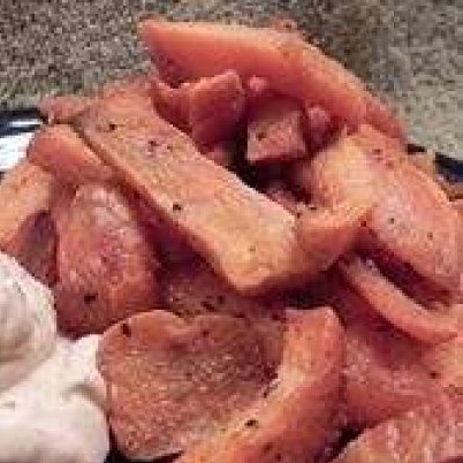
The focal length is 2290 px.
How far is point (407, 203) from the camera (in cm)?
58.0
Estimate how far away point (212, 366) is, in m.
0.57
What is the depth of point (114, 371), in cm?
56.8
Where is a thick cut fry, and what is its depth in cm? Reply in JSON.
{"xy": [259, 61], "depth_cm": 59.9}
